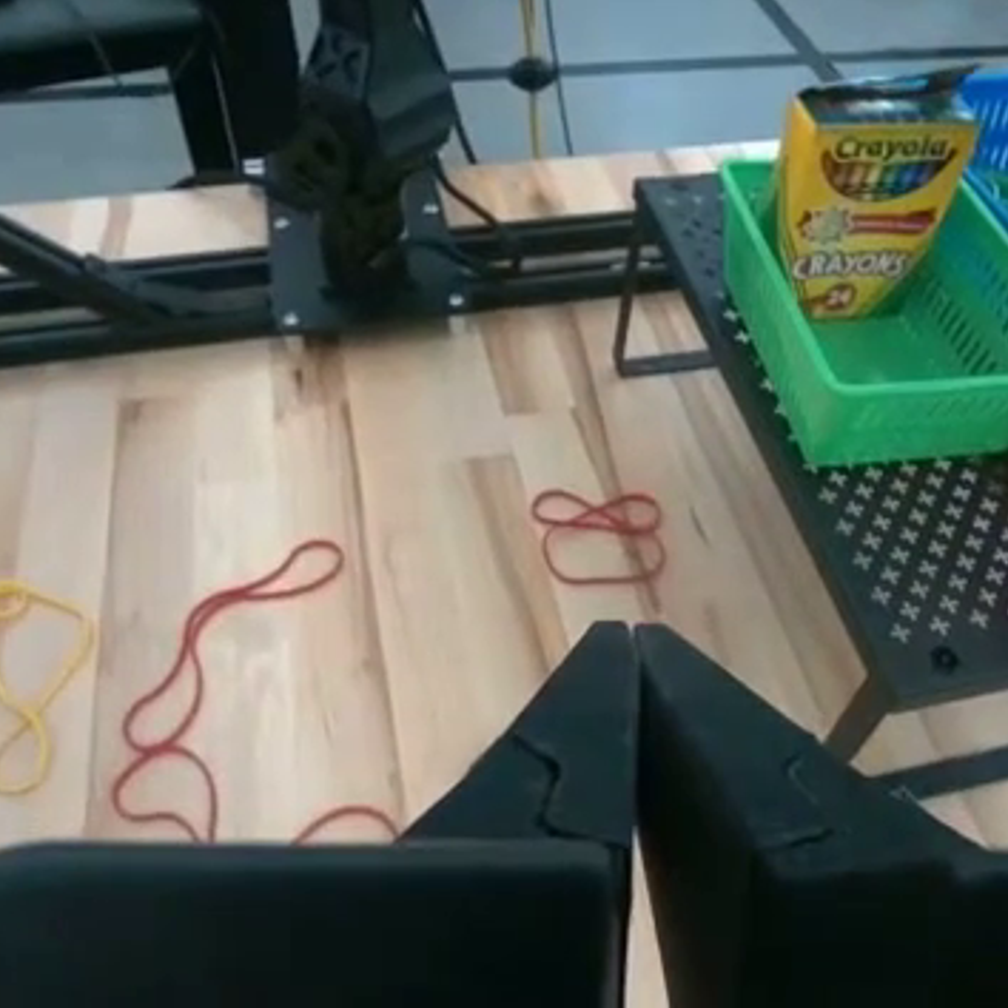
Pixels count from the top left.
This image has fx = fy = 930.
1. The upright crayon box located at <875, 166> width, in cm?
Roughly 7.3 centimeters.
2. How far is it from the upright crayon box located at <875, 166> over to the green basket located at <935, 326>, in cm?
Roughly 8.8 centimeters.
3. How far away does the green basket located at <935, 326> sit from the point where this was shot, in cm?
Roughly 42.1 centimeters.
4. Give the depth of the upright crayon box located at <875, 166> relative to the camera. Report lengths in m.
Roughly 0.370 meters.
